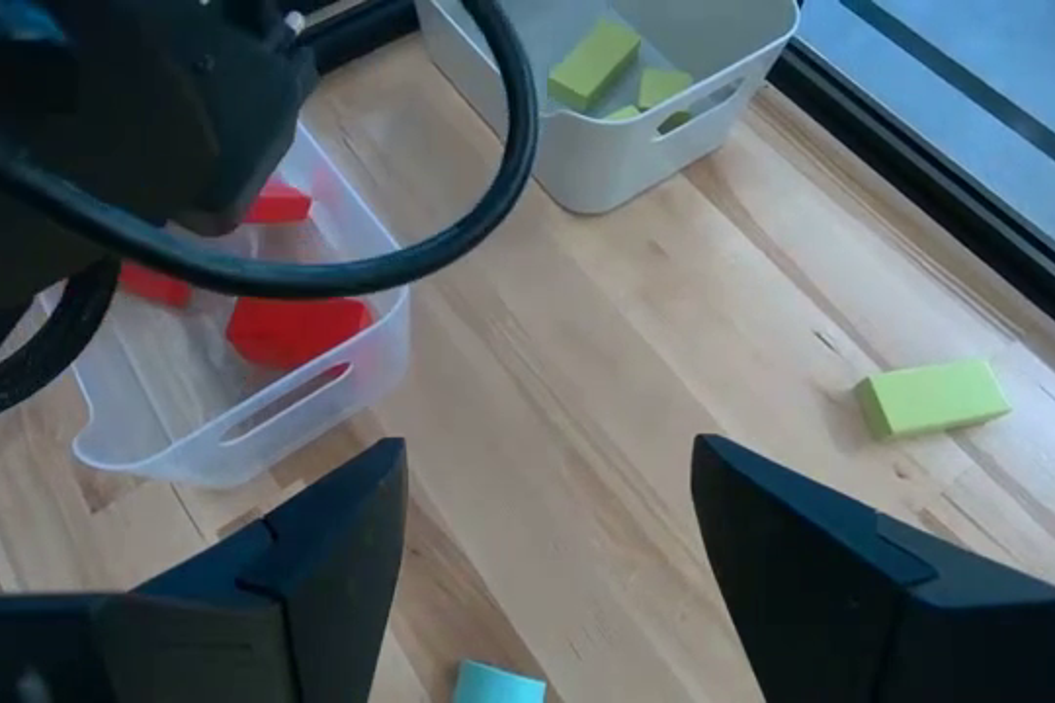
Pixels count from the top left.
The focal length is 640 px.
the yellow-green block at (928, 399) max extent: 6.4 centimeters
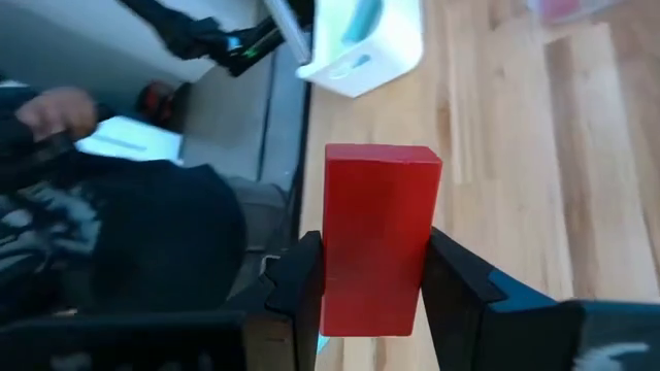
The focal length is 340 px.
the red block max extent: 5.8 centimeters
